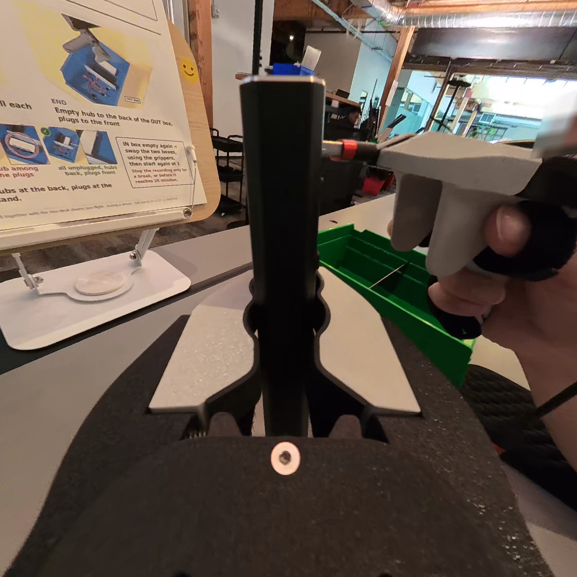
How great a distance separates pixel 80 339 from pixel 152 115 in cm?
28.8

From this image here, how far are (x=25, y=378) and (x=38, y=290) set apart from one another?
0.145 metres

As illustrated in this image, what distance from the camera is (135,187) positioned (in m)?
0.287

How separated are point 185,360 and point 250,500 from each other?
0.141ft

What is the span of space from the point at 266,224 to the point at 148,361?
0.056 m

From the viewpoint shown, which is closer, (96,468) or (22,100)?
(96,468)

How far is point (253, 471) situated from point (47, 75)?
359 mm

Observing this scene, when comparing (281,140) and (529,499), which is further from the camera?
(529,499)

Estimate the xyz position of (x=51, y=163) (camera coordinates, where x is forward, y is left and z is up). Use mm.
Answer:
(232, 227, 120)

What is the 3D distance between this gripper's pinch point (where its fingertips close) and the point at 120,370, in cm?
25.5

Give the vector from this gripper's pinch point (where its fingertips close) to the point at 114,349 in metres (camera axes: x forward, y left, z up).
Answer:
(0.153, 0.213, -0.084)

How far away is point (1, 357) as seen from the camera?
267mm

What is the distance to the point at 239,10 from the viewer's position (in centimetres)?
402.2

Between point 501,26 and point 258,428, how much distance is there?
7009 mm

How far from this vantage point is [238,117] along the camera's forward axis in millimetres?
4824

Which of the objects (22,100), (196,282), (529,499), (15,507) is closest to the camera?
(15,507)

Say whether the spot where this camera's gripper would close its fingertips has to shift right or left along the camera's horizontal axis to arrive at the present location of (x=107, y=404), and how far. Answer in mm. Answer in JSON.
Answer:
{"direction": "left", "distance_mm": 45}

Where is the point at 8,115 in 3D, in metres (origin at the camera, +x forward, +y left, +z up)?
(0.208, 0.241, 0.149)

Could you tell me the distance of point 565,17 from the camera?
348.4 cm

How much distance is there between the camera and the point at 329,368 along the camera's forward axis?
0.237ft

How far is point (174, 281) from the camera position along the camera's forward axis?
419 millimetres

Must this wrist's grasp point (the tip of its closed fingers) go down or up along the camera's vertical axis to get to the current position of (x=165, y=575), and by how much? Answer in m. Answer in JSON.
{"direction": "down", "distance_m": 0.051}

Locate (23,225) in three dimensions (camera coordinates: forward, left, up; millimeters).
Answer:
(222, 243, 58)

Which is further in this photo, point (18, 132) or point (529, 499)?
point (529, 499)

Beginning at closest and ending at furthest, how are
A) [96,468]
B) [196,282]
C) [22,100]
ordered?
[96,468] → [22,100] → [196,282]

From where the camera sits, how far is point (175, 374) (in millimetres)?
70

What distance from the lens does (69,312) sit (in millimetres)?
327
